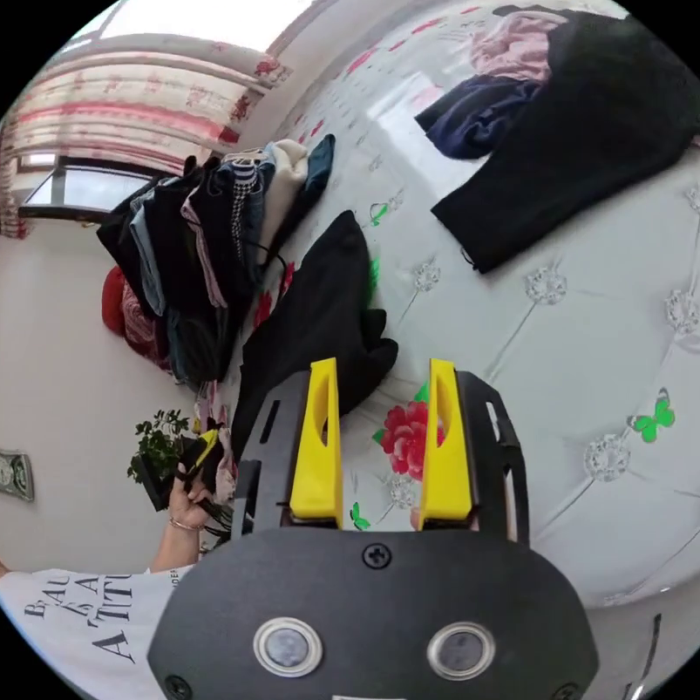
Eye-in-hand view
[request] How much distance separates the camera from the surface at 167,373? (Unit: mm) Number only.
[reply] 1698
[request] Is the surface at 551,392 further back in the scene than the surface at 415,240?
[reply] no
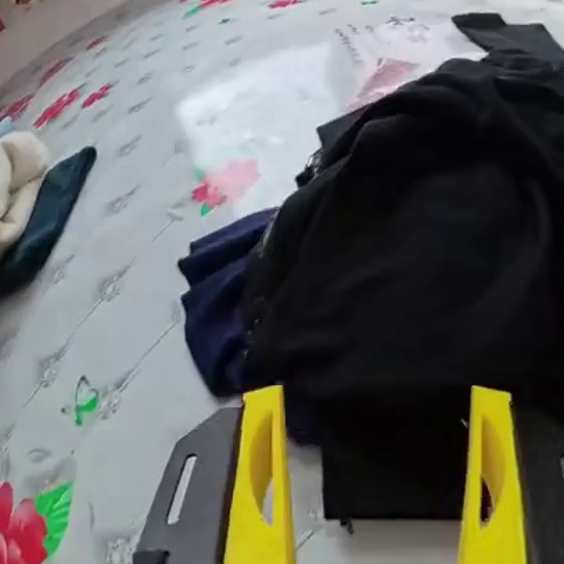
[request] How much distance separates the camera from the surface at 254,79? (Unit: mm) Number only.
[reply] 720
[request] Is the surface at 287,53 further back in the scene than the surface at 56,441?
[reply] yes
